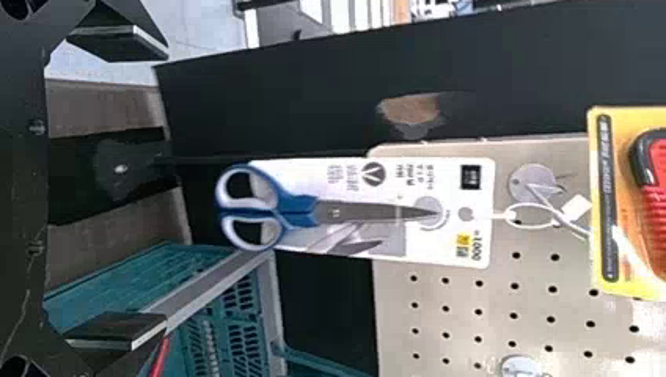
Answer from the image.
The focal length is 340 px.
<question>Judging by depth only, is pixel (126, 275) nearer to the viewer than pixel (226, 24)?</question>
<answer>yes</answer>
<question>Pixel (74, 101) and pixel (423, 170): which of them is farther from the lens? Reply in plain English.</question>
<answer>Out of pixel (74, 101) and pixel (423, 170), the one further from the camera is pixel (74, 101).</answer>
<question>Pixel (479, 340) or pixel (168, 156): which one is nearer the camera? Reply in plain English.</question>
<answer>Of pixel (479, 340) and pixel (168, 156), nearest the camera position is pixel (479, 340).</answer>
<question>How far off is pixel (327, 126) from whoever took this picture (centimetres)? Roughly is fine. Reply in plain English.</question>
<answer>The depth of pixel (327, 126) is 35 cm.</answer>
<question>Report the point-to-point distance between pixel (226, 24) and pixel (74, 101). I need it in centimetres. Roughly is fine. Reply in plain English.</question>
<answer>The 3D distance between pixel (226, 24) and pixel (74, 101) comes to 164 cm.</answer>
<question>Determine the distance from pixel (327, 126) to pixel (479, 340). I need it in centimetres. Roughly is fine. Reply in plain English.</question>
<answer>A string stretched from pixel (327, 126) to pixel (479, 340) would measure 26 cm.</answer>
